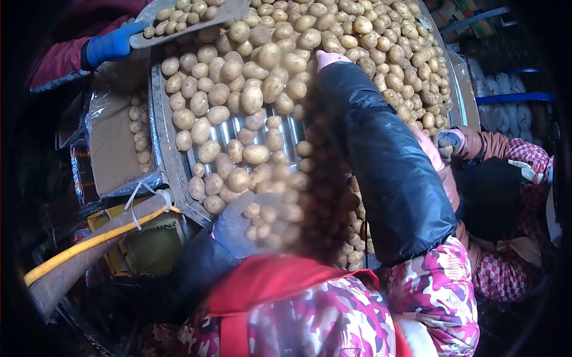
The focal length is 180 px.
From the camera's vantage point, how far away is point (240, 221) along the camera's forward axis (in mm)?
304

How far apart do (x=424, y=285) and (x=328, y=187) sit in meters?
0.307

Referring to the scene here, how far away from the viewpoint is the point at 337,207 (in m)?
0.440

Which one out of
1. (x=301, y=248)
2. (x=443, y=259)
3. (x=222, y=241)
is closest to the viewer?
(x=443, y=259)

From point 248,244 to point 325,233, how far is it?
220mm

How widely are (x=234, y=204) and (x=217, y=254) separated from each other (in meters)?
0.092

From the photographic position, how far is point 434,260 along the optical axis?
0.134 metres

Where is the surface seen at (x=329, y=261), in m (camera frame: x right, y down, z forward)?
(0.113, 0.226, 0.481)

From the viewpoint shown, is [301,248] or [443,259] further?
[301,248]

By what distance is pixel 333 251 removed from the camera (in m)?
0.479

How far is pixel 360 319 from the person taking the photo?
12.0 cm

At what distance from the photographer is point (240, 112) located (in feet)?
1.155

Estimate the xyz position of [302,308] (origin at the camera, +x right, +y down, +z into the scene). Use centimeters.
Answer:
(1.2, 12.3, 14.7)

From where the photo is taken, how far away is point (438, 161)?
303 millimetres

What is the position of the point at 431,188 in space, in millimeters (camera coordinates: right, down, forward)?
(159, 7, 160)

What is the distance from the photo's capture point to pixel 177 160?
13.67 inches

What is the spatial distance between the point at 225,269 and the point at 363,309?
0.227 metres

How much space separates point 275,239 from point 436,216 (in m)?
0.364

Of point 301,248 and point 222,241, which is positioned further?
point 301,248

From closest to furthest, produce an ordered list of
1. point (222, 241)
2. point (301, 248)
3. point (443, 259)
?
point (443, 259) < point (222, 241) < point (301, 248)

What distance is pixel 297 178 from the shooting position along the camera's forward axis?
391 millimetres

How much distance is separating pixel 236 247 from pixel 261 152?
189 millimetres
